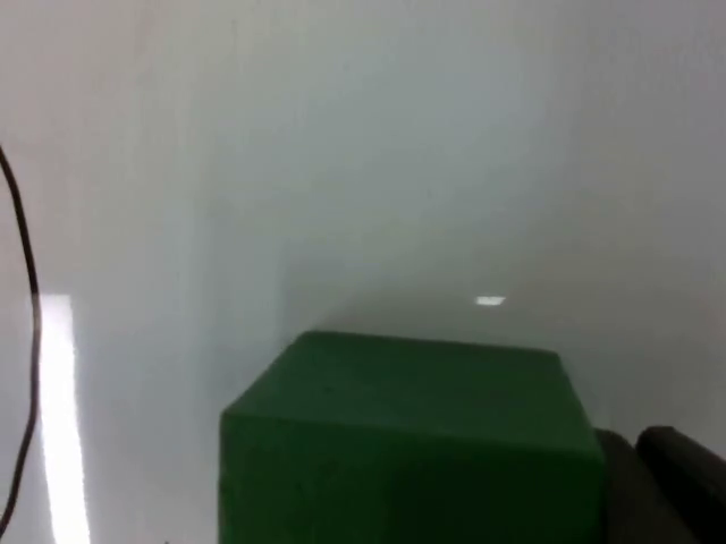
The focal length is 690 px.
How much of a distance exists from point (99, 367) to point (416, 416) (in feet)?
0.283

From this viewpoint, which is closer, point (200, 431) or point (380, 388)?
point (380, 388)

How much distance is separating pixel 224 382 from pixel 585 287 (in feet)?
0.252

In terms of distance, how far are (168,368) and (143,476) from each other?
26 mm

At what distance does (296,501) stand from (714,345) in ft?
0.280

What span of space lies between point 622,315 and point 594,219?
0.063 ft

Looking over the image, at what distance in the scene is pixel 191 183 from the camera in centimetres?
14.3

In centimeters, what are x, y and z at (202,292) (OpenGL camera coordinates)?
(-3.4, 0.0, -14.6)

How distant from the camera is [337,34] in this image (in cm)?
13.4

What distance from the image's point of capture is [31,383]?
15.6cm

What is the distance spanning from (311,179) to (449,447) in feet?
0.225

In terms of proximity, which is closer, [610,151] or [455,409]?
[455,409]

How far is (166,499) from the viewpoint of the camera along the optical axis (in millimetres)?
154

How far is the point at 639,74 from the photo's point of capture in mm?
126

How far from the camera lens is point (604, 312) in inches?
5.23

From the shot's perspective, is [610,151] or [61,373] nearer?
[610,151]

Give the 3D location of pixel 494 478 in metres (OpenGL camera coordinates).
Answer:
(0.017, -0.024, -0.089)

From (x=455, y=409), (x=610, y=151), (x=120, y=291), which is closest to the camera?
(x=455, y=409)

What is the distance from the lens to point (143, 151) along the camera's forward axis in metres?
0.144

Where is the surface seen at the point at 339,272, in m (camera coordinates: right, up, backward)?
(-0.004, 0.004, -0.141)

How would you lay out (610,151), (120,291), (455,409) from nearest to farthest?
(455,409) → (610,151) → (120,291)

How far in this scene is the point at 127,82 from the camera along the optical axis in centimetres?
14.2

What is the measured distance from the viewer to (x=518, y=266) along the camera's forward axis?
0.441 ft
